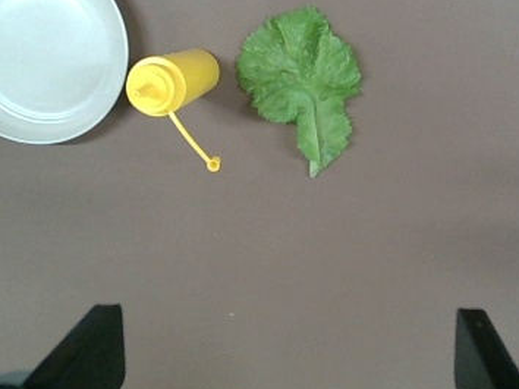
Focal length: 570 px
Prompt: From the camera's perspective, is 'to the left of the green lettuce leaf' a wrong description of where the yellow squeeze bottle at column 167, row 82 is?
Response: no

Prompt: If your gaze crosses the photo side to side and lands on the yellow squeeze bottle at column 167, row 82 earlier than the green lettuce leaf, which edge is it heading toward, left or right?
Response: right

